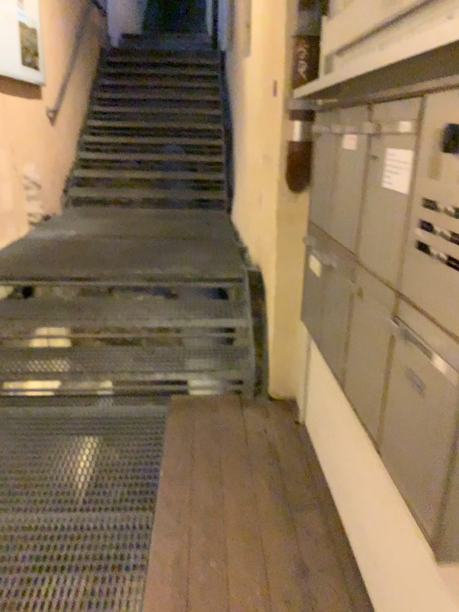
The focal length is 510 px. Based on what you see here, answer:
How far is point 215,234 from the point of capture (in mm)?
4160

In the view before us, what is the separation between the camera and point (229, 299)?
3.00m

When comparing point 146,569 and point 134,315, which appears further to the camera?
point 134,315

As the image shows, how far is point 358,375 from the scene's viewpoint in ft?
4.45

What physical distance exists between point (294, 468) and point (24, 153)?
3265 millimetres

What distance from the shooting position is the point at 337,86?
1.49m

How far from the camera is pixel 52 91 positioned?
4574 millimetres

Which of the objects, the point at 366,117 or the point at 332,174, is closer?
the point at 366,117

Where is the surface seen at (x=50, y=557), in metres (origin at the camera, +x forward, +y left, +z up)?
(1.62, 0.57, -0.82)

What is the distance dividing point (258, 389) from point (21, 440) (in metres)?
1.14

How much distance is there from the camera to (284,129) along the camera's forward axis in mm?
2145

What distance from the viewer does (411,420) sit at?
1.01 metres

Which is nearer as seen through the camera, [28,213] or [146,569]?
[146,569]

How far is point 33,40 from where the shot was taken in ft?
13.3

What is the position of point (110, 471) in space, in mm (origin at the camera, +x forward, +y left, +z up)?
(2043, 473, -685)

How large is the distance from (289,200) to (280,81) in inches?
20.1

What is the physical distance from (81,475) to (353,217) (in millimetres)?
1433

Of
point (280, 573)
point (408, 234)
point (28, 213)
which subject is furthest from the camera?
point (28, 213)

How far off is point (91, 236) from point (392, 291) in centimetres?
314

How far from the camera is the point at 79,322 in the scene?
2771mm

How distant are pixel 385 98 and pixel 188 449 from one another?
158 cm

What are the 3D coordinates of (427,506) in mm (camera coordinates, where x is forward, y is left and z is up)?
(936, -364, -379)

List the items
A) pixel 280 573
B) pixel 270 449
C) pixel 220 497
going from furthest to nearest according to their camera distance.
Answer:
1. pixel 270 449
2. pixel 220 497
3. pixel 280 573
